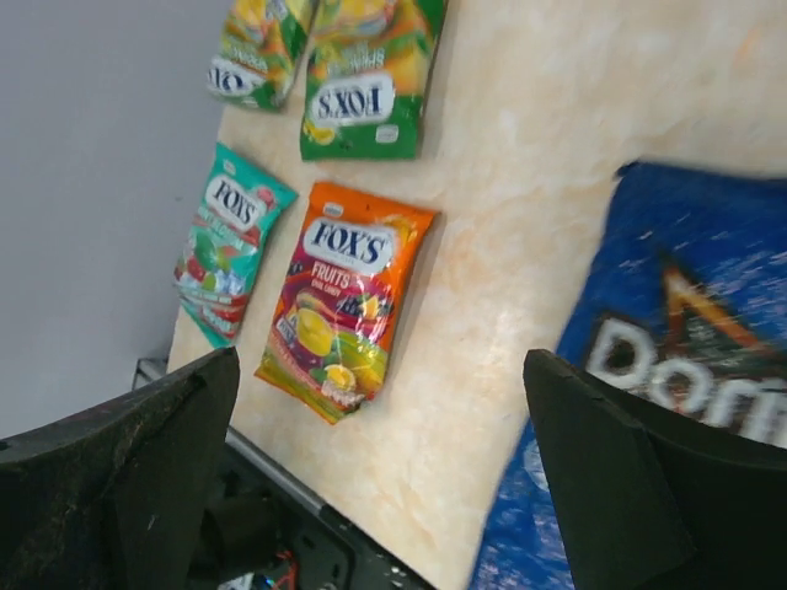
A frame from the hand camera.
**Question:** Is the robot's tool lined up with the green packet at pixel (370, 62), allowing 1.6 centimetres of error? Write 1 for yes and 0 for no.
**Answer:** 0

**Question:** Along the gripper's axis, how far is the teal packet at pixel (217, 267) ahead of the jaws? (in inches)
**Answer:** Roughly 9.7 inches ahead of the tips.

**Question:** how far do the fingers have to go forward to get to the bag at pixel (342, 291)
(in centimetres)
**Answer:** The bag at pixel (342, 291) is 15.4 centimetres ahead.

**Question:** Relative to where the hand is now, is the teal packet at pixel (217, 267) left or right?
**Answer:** Should be left.

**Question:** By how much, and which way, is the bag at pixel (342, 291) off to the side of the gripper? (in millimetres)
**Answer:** Best guess: 34 millimetres to the left.

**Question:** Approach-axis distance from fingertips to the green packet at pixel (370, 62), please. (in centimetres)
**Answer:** 28.2 centimetres forward.

